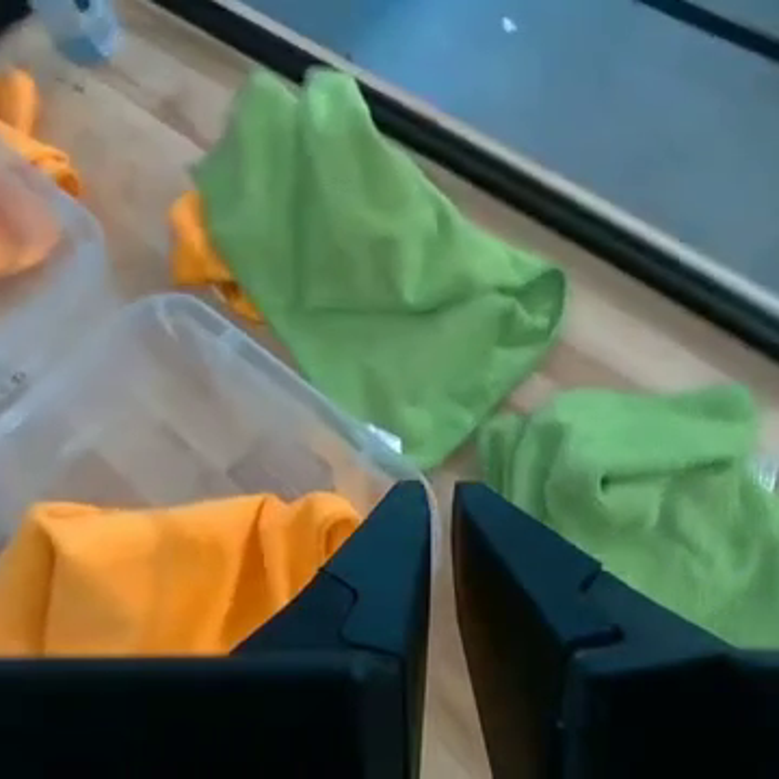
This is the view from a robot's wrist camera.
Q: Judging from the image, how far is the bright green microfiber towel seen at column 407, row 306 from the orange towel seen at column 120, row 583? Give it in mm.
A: 239
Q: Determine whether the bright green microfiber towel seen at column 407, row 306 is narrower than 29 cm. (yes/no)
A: Yes
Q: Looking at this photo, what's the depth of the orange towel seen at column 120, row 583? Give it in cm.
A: 32.7
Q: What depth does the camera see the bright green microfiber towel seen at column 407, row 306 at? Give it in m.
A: 0.456
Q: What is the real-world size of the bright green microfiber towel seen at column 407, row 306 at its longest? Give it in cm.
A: 24.8
